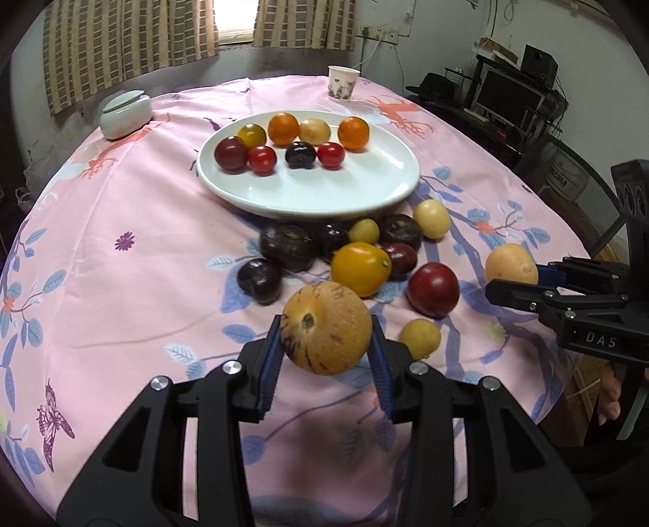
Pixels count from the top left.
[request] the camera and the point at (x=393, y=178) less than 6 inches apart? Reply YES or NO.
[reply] NO
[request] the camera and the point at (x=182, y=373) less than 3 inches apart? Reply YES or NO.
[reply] NO
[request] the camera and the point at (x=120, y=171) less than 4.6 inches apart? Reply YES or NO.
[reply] NO
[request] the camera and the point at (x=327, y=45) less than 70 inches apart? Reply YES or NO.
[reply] YES
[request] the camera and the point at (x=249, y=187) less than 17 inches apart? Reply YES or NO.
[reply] YES
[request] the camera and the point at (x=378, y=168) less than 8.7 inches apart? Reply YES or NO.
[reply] NO
